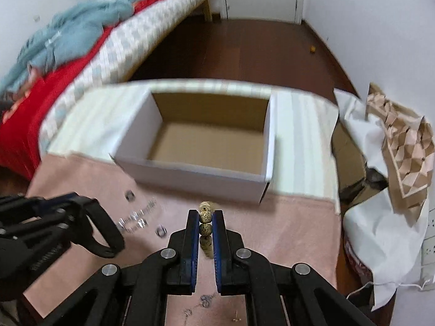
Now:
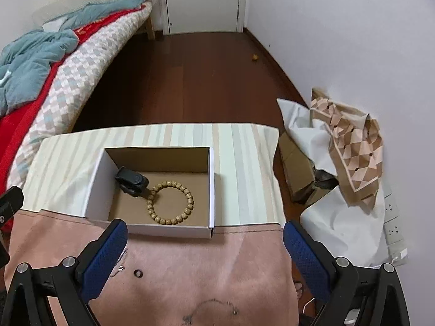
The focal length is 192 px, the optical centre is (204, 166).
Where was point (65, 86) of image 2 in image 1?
[118, 46]
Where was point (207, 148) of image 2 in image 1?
[266, 101]
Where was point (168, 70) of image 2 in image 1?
[225, 51]
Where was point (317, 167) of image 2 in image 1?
[369, 165]
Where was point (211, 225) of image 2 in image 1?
[268, 175]
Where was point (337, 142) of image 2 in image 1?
[391, 142]
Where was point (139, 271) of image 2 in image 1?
[162, 230]
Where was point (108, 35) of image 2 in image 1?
[164, 8]
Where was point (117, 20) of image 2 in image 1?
out of view
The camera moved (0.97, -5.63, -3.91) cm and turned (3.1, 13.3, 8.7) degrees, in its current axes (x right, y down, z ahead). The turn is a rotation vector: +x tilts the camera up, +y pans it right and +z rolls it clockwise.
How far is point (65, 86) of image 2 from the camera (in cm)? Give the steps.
In image 1: (118, 46)
Lens distortion: too large to triangulate
Depth by eye ~ 50.2 cm
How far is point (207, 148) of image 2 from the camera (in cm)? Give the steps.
In image 1: (266, 101)
Lens distortion: too large to triangulate
Depth by eye ~ 28.2 cm
